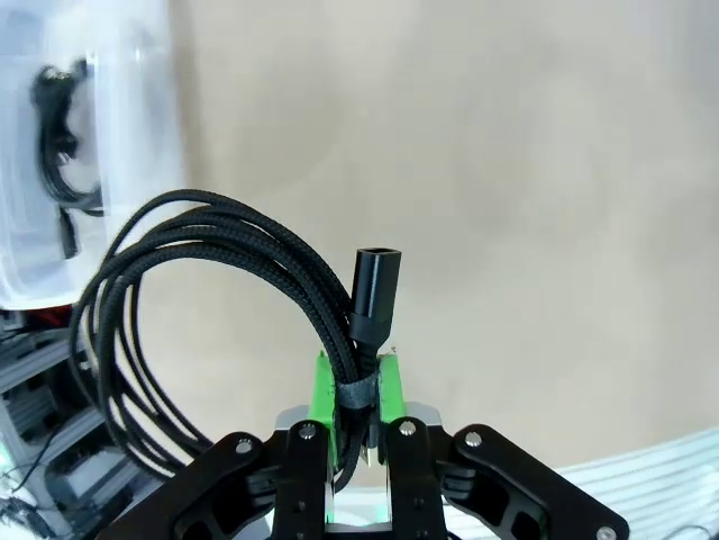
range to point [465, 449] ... 10 centimeters
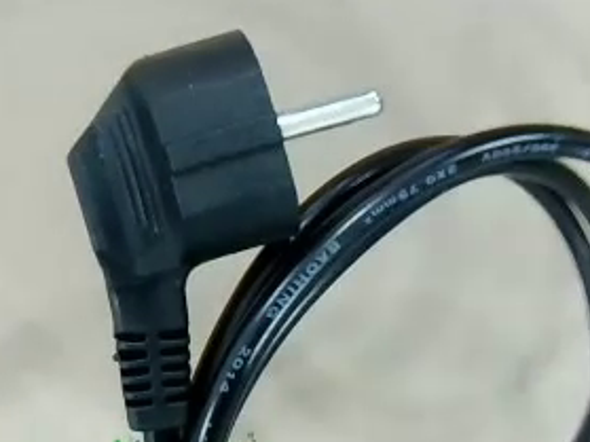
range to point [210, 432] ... 13 centimeters
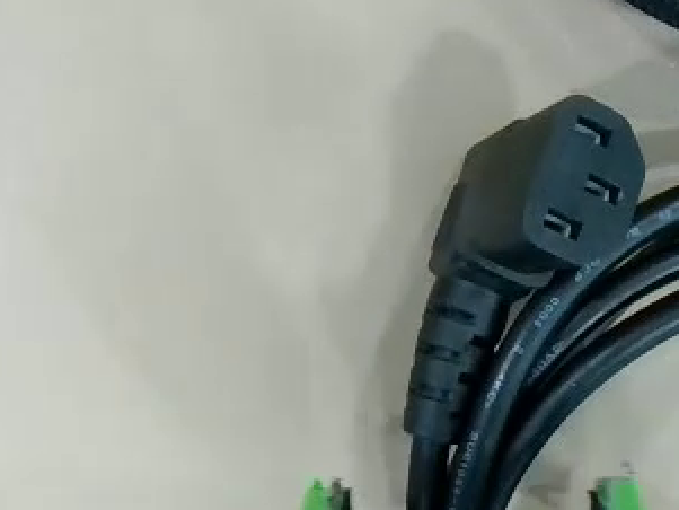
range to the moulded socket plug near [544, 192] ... 10 centimeters
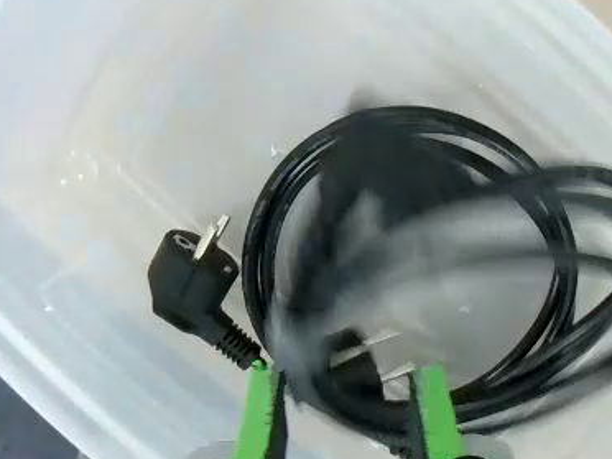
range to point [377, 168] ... 25 centimeters
